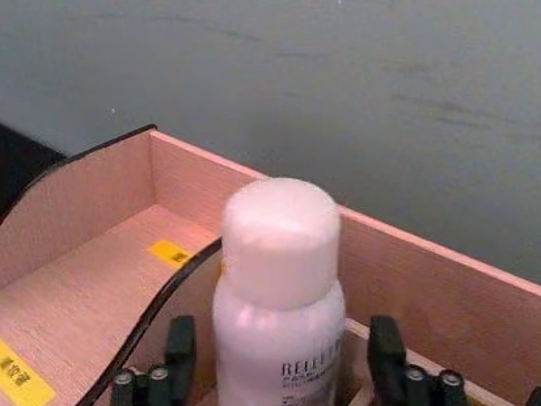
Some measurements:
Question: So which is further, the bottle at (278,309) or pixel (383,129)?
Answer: Pixel (383,129).

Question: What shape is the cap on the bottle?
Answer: The cap is a short cylinder with a rounded top edge.

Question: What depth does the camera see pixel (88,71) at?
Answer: 49.0 centimeters.

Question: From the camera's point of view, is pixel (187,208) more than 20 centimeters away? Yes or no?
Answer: Yes.

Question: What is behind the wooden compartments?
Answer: There is a plain grey surface with a few faint marks behind them.

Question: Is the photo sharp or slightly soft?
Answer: The photo is slightly soft and grainy, with fine details hard to make out.

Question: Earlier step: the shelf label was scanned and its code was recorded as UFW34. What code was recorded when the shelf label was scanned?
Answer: The recorded code was UFW34.

